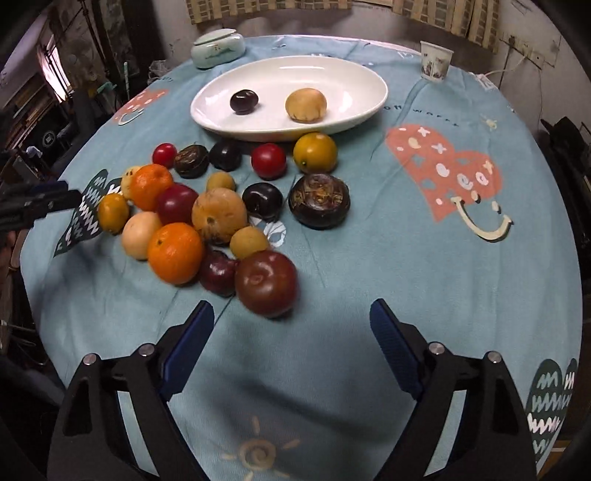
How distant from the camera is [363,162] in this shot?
0.20m

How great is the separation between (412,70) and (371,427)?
1.837 feet

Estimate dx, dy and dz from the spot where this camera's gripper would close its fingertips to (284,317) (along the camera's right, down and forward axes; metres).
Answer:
(-0.007, 0.012, 0.013)

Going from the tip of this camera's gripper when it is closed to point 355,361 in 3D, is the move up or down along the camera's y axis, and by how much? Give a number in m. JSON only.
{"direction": "down", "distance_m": 0.038}

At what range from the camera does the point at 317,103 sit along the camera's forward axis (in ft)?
0.67

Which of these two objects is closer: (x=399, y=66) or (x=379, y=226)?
(x=379, y=226)

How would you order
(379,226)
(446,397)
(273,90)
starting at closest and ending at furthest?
(446,397) < (379,226) < (273,90)

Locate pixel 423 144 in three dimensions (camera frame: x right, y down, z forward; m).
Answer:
(0.143, -0.107, 0.204)

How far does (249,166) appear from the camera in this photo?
8.15 inches

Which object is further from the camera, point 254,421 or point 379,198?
point 379,198

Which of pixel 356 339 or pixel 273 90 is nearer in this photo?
pixel 356 339

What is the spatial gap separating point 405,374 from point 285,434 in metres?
0.09

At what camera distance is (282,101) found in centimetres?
25.7

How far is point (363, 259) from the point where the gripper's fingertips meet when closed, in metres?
0.06

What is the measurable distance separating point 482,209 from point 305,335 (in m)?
0.20

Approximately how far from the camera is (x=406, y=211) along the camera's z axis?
172 mm

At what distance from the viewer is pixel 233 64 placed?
37.6cm

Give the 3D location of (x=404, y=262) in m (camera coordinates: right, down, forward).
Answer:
(0.082, 0.015, 0.152)

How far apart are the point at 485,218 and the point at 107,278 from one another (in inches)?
14.52

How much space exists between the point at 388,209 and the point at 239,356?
15.7 centimetres

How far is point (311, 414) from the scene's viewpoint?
110mm

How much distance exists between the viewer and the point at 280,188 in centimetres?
19.1

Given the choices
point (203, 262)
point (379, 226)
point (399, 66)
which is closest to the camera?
point (203, 262)

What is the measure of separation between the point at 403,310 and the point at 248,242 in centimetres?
11.4

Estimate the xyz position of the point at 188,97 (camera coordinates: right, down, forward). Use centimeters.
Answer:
(-18.3, -25.3, 31.1)

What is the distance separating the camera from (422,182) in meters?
0.18

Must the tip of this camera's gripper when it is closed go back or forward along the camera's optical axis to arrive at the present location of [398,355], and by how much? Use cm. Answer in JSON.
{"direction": "back", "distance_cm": 5.7}
